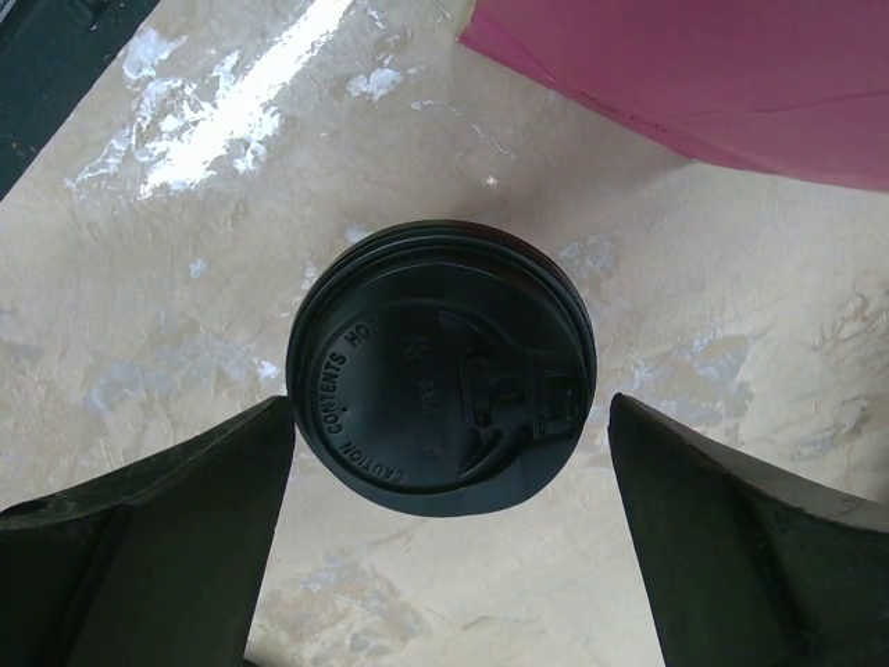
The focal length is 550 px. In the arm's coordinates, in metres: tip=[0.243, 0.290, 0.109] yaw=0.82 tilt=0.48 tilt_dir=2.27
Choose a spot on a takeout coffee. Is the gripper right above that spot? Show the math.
Takeout coffee: pixel (418, 349)
Spot straight below the gripper: (450, 407)
Offset right in the image ≈ -0.008 m
Offset up in the image ≈ 0.017 m
Image right, in the arm's axes = (cos(yaw), sin(yaw)) = (cos(0.82), sin(0.82)) = (0.682, 0.731)
Image up, in the arm's axes = (-sin(yaw), cos(yaw)) = (-0.731, 0.682)
Move = offset right × image right + offset up × image up = -0.008 × (0.682, 0.731) + 0.017 × (-0.731, 0.682) = (-0.018, 0.006) m
Target = tip + move = (0.243, 0.290) + (-0.018, 0.006) = (0.225, 0.296) m
Length of the move = √((-0.018)² + 0.006²) = 0.019 m
Lined up (within 0.02 m)? 0.019 < 0.02, so yes
